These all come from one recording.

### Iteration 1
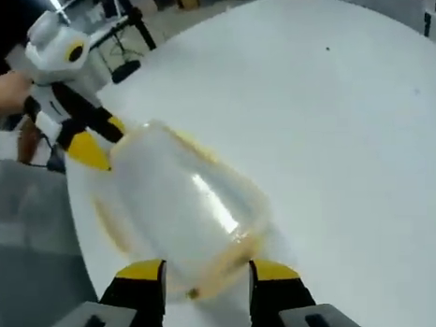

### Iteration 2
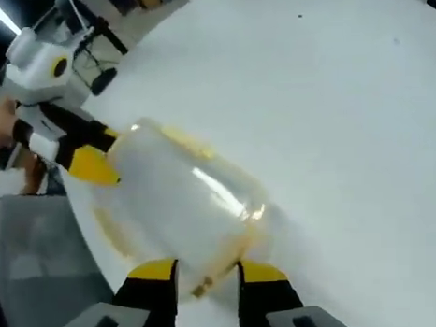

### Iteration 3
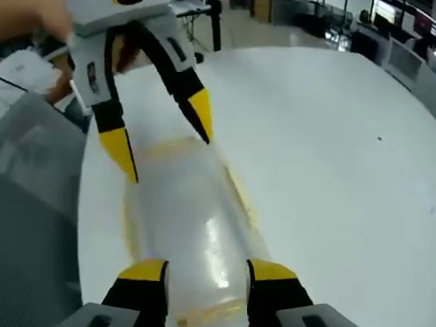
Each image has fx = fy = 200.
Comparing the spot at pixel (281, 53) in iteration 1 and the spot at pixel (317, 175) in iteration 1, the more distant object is the spot at pixel (281, 53) in iteration 1.
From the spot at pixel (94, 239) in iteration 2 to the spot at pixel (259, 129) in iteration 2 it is 0.298 metres.
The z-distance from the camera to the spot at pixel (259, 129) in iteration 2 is 0.233 metres.
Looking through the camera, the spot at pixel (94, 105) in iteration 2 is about 0.459 metres away.
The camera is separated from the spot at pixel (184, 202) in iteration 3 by 0.255 metres.
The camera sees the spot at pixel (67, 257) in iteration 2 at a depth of 0.228 metres.
